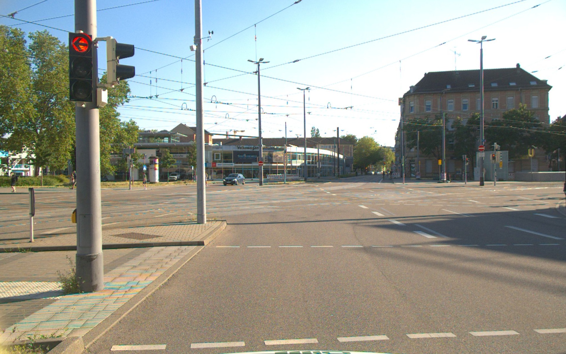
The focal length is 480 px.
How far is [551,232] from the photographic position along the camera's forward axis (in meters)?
13.4

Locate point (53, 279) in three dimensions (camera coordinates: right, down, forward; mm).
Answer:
(-3418, 1464, 6960)

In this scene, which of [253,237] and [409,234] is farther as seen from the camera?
[409,234]

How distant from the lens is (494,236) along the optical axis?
12459 millimetres

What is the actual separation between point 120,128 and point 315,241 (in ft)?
229

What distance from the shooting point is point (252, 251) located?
9.63 metres

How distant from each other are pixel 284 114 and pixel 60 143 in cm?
4264

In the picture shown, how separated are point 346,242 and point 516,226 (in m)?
6.89

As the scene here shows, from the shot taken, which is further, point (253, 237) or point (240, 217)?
point (240, 217)

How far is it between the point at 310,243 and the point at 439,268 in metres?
3.50

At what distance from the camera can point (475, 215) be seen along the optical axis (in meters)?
18.3

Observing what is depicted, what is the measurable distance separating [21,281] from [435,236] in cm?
960

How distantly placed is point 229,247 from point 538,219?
1245cm

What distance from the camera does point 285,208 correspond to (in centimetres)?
2039

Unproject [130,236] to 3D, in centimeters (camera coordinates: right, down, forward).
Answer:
(-364, 137, 1099)

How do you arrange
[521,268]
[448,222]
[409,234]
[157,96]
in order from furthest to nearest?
[157,96] > [448,222] > [409,234] > [521,268]

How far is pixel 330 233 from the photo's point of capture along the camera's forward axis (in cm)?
1272

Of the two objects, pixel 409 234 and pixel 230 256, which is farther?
pixel 409 234

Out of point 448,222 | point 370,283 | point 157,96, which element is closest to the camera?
point 370,283

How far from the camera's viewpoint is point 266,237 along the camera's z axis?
1181cm

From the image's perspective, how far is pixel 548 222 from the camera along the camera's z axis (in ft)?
52.6

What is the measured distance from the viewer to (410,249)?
10276 millimetres

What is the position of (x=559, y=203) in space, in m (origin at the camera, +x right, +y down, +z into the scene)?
(13.93, 1.43, 24.38)
